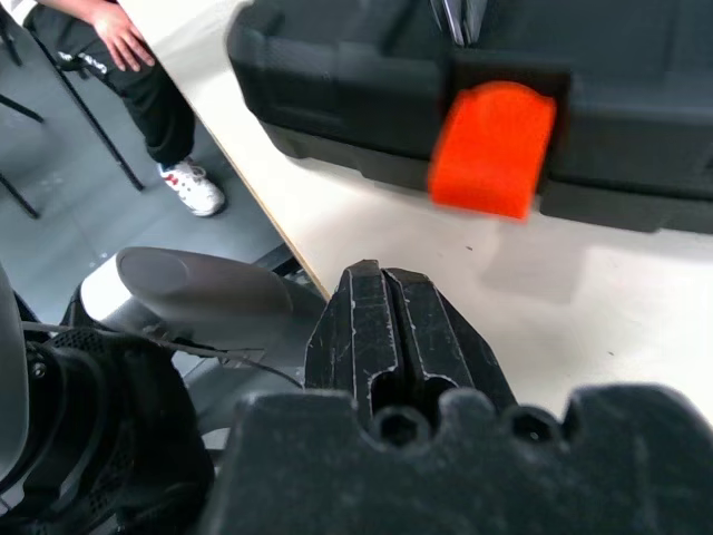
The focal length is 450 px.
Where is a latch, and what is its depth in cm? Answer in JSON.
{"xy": [492, 146], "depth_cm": 12.1}
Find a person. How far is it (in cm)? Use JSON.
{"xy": [124, 67], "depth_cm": 92.4}
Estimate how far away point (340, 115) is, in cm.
16.4
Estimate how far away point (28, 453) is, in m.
0.210
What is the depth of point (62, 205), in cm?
140.5
